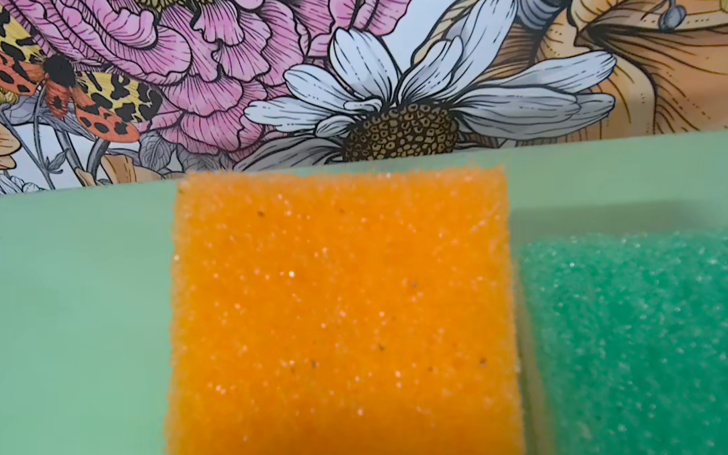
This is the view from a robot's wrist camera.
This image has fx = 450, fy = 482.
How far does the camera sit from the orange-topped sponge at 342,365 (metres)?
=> 0.073
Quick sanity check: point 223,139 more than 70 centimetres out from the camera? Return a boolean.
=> false
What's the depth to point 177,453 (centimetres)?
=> 6.9
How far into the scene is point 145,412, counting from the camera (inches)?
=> 5.3
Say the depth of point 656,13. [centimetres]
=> 33.5
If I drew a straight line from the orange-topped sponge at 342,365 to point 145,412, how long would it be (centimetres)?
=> 9.8
